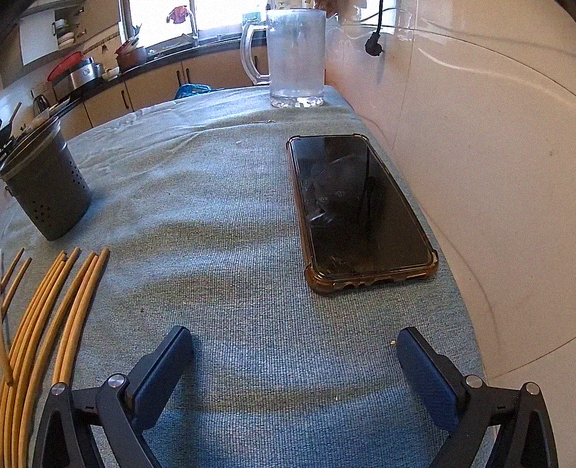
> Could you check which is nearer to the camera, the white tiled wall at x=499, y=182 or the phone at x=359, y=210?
phone
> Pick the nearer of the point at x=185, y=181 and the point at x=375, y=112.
point at x=185, y=181
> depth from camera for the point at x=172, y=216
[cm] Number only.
17.1
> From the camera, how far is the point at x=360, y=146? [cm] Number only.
21.0
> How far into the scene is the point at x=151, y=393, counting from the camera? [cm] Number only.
6.0
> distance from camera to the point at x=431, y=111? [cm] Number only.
29.3
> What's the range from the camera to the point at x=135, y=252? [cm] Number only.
15.0
